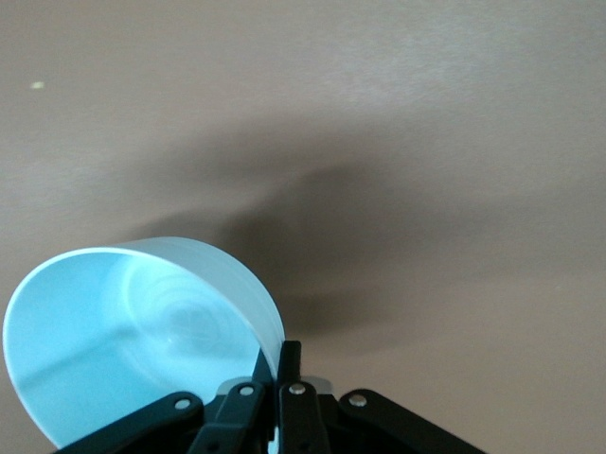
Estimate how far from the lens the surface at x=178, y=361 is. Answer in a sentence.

Measured from the camera, the surface at x=178, y=361 is 18.5 centimetres away.

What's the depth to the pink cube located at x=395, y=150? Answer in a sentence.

I don't see the pink cube anywhere in the frame.

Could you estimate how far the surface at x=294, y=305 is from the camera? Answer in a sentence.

The surface at x=294, y=305 sits 21.8 centimetres from the camera.

